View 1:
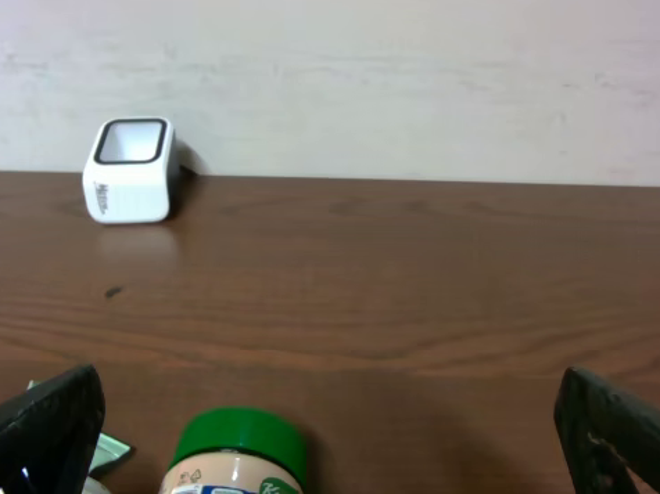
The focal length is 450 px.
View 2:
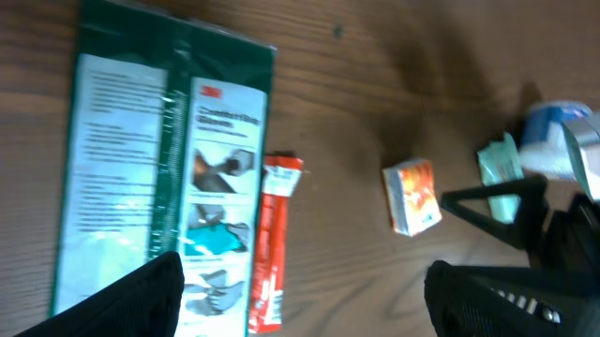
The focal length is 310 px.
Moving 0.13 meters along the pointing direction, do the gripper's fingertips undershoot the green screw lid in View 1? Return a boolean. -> False
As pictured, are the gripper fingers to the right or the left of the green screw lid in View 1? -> right
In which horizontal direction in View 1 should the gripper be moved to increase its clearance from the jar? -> right
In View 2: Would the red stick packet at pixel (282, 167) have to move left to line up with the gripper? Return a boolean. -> False
